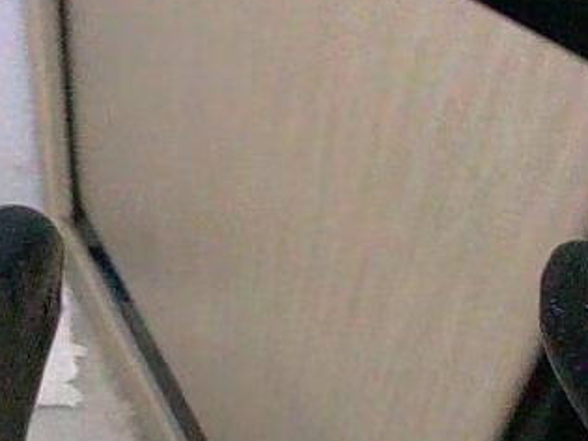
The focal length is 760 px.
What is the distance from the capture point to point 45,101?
3.324 feet

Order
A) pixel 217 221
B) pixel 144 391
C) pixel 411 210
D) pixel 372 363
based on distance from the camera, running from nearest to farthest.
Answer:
1. pixel 411 210
2. pixel 372 363
3. pixel 217 221
4. pixel 144 391

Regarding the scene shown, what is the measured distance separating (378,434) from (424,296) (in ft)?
0.404

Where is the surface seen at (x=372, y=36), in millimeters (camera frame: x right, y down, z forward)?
(40, -95, 397)

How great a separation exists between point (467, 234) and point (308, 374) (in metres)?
0.224

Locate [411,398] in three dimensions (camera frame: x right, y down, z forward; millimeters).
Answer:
(66, 102, 441)

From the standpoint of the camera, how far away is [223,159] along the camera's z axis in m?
0.601

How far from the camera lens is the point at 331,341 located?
50.9 centimetres

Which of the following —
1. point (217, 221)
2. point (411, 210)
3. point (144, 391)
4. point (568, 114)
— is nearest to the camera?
point (568, 114)

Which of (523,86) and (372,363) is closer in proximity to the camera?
(523,86)

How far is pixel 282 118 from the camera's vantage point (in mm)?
502

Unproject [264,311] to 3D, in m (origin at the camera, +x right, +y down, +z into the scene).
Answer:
(-0.024, 0.071, 0.596)

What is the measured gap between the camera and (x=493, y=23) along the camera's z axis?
0.323 meters

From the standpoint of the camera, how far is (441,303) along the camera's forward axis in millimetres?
397

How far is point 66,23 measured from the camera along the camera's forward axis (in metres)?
0.936

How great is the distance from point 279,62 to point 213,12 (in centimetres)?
9.8

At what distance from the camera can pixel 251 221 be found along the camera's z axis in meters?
0.580

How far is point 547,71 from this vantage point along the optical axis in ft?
0.997

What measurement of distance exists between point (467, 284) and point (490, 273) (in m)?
0.019

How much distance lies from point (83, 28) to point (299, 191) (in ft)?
1.619

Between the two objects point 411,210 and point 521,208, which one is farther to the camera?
point 411,210

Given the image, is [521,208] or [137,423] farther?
[137,423]

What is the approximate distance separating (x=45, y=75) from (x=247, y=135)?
0.537m
